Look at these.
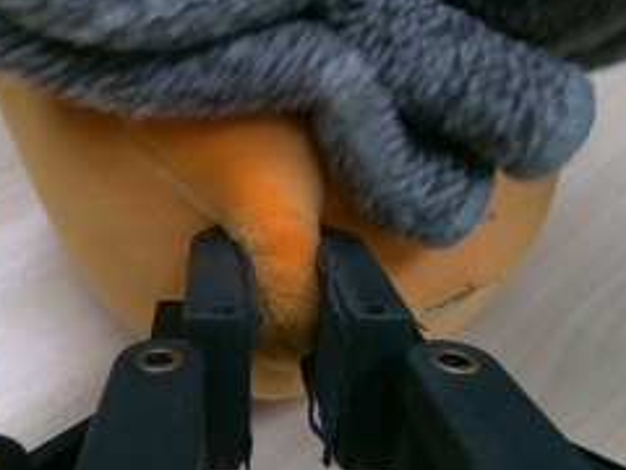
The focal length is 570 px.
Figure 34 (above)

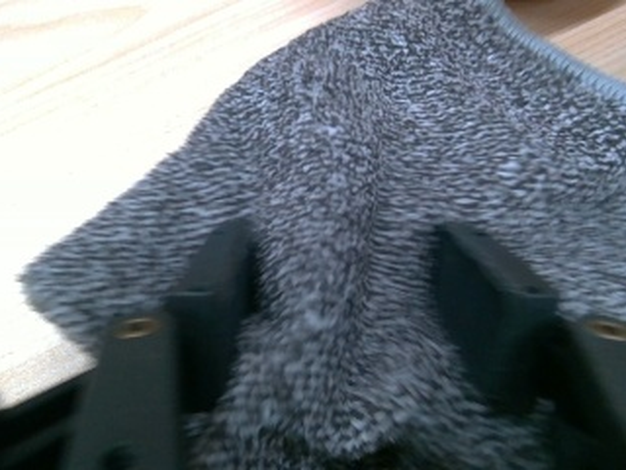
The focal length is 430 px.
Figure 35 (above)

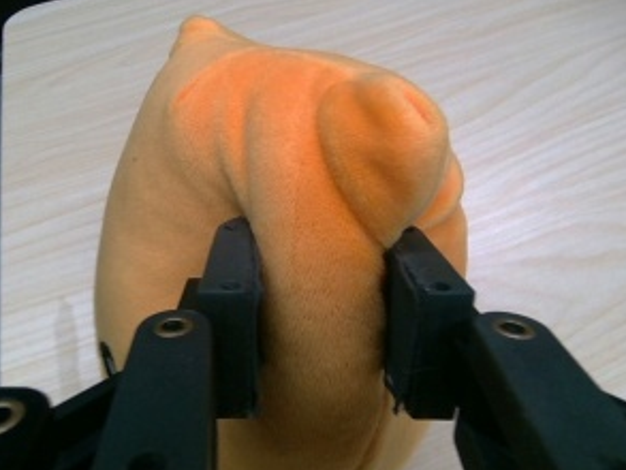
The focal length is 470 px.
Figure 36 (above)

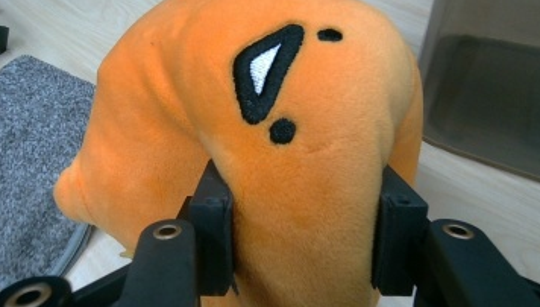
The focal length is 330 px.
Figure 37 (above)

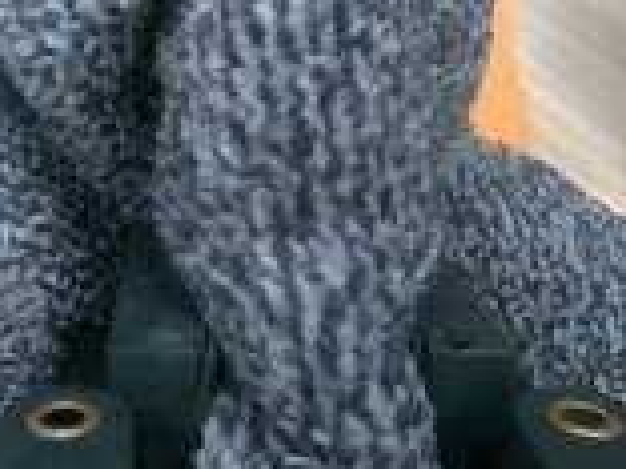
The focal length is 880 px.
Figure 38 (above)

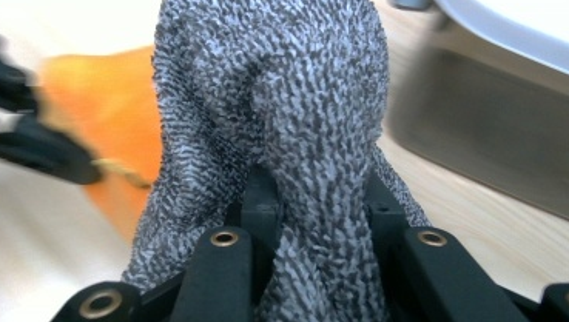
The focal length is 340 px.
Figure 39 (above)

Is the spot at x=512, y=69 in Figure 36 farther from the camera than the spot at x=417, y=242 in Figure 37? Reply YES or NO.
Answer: YES.
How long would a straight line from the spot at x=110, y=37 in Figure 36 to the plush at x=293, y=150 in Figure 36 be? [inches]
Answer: 12.3
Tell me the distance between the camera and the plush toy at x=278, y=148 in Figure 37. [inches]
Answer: 2.9
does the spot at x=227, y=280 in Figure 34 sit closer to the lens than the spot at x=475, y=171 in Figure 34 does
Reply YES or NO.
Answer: YES.
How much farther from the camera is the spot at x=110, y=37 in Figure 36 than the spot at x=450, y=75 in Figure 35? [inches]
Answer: 8.4
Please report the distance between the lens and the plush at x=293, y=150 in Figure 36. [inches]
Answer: 3.5
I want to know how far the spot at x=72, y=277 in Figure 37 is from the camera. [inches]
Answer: 7.2
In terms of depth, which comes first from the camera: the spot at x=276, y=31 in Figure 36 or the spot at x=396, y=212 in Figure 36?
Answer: spot at x=396, y=212 in Figure 36
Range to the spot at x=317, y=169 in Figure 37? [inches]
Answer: 2.8
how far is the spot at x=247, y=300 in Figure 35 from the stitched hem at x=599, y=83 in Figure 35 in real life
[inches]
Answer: 4.3
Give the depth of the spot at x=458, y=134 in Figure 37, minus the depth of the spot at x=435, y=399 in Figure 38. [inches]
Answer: 5.1
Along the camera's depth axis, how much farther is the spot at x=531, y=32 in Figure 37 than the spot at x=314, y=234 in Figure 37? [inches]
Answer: 2.3
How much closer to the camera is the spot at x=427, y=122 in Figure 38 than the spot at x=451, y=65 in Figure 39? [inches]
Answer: 8.8
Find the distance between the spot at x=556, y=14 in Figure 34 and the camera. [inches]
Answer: 4.0
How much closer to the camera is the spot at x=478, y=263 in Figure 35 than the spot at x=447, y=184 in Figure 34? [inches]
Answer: 1.1
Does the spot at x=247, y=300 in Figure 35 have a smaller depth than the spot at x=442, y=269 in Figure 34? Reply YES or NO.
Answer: YES.
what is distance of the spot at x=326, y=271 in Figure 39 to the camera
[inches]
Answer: 2.8
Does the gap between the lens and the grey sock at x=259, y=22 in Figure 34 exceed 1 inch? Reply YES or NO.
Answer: YES.
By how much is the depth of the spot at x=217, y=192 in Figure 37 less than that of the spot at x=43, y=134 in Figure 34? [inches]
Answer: 1.4
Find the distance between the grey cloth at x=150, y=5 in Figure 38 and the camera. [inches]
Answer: 2.9
